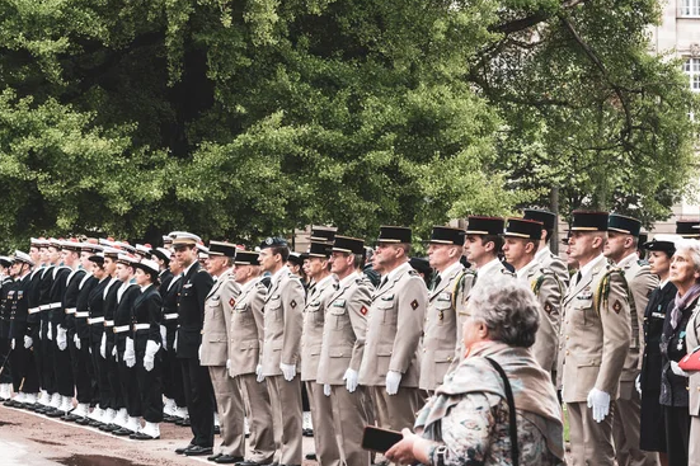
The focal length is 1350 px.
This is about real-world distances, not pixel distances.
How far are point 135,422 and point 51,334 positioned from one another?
309cm

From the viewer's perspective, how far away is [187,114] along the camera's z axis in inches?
1059

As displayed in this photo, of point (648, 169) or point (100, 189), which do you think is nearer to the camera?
point (100, 189)

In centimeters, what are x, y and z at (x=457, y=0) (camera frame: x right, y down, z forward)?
(220, -473, 2746)

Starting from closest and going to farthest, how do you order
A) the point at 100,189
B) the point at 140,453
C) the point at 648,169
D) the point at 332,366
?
the point at 332,366, the point at 140,453, the point at 100,189, the point at 648,169

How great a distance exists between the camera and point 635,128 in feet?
106

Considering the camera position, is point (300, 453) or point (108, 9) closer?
point (300, 453)

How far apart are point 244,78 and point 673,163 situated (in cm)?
1161

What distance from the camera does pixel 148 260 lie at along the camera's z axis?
16484 millimetres

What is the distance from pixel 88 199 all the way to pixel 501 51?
451 inches

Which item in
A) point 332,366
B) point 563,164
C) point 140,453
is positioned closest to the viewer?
point 332,366

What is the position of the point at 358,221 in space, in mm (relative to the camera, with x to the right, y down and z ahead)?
(161, -206, 24390)

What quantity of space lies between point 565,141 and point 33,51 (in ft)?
47.9

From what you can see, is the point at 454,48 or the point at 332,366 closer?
the point at 332,366

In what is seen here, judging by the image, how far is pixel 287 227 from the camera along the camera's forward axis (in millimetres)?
25180

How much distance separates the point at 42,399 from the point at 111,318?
343 centimetres

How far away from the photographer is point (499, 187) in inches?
1044

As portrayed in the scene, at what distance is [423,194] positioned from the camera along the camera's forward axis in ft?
80.9

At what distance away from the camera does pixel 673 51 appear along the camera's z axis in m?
34.0

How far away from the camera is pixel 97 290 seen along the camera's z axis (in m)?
17.4

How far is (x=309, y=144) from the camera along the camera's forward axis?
2457 centimetres

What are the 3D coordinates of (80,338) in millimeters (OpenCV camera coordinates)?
(-3533, 1383, 17739)

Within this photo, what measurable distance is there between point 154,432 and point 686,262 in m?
8.48
